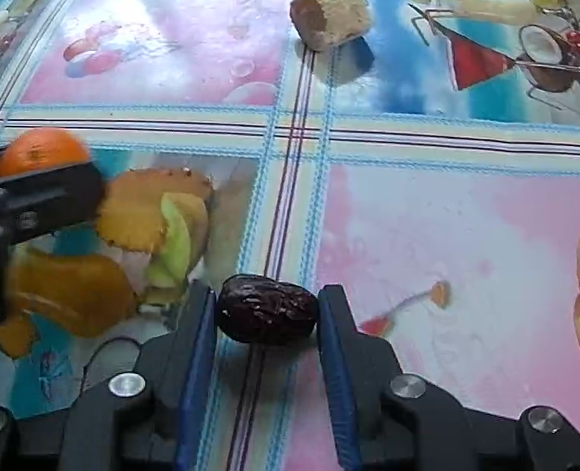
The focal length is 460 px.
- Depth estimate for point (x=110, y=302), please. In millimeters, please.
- 142 mm
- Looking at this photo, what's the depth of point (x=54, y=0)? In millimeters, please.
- 221 mm
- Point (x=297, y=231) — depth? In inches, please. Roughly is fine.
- 6 in
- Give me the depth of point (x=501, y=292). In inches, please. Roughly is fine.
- 5 in
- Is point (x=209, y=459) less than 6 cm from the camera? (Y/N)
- N
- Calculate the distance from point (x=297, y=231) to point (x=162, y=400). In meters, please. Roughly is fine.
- 0.08 m
